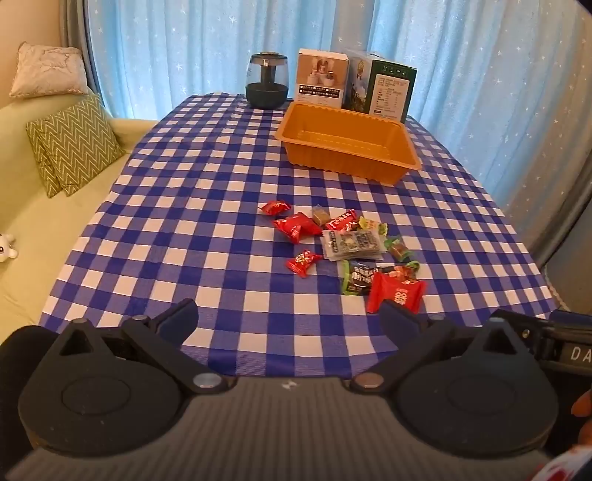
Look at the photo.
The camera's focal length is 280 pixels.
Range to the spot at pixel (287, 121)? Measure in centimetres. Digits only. 51.3
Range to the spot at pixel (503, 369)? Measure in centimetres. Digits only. 5.1
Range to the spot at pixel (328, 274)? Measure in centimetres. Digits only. 33.8
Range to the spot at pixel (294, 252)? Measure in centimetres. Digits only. 36.0
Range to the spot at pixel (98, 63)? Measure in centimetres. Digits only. 96.2
